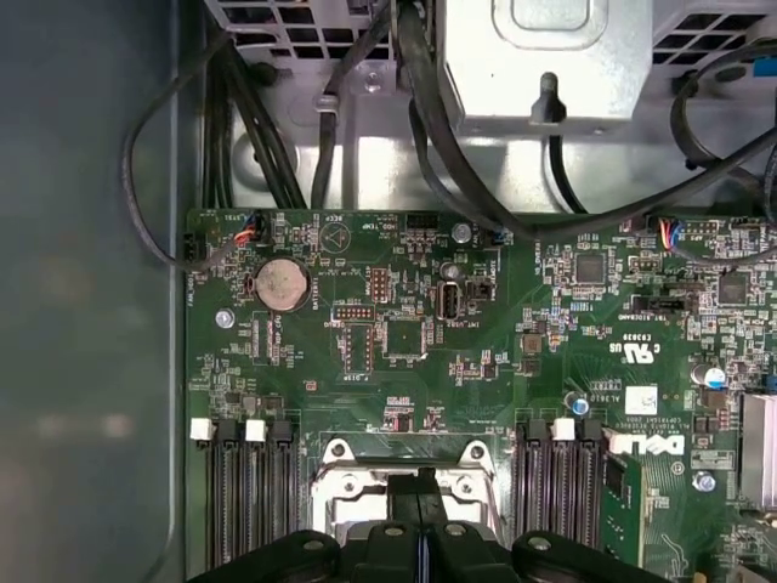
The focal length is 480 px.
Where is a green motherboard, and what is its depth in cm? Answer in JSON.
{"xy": [408, 337], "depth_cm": 19.4}
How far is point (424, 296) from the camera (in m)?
0.194
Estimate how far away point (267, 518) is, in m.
0.194
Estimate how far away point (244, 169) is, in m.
0.209
